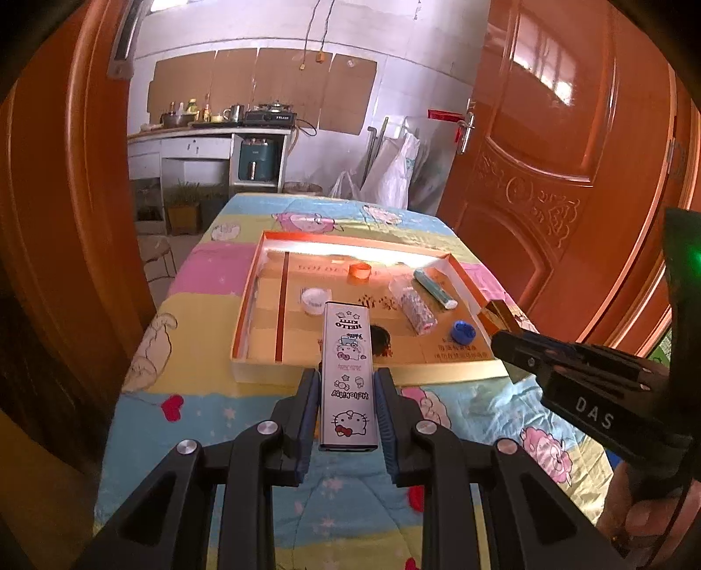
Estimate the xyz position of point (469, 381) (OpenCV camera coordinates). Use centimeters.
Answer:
(12.8, 7.9, 25.8)

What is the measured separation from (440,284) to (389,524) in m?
0.33

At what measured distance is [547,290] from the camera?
57.1 centimetres

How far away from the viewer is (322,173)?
75.50 inches

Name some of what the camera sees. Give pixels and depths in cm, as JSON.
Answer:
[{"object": "silver Hello Kitty box", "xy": [347, 351], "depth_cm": 12.3}, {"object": "shallow orange-rimmed cardboard tray", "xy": [263, 377], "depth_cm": 20.6}]

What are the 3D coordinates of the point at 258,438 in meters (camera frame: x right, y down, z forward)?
(-0.027, 0.039, 0.071)

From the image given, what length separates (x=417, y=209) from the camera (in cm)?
159.9

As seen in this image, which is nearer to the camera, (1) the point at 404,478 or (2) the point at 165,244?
(1) the point at 404,478

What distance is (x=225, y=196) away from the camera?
5.059 ft

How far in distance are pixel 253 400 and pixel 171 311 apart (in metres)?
0.14

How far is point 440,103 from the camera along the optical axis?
5.400 ft

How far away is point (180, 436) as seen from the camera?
0.16m

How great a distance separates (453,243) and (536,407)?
41.2cm

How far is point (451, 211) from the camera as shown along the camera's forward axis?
1003mm

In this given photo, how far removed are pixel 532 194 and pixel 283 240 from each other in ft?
2.30

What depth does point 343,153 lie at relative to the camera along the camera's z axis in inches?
72.68

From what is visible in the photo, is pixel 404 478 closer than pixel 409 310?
Yes

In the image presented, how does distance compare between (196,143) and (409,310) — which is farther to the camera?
(196,143)
